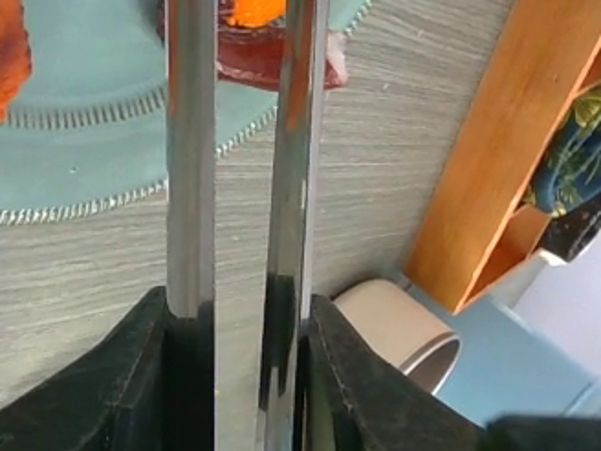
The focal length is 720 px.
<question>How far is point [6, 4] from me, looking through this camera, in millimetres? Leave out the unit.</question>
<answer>141</answer>
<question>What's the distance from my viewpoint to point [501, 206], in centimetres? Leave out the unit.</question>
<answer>42.9</answer>
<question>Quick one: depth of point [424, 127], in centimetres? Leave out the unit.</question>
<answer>39.1</answer>
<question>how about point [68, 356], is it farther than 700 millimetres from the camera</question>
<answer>nope</answer>
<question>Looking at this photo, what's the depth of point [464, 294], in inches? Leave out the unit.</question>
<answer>18.8</answer>
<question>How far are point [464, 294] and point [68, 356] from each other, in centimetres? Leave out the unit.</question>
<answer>27.8</answer>
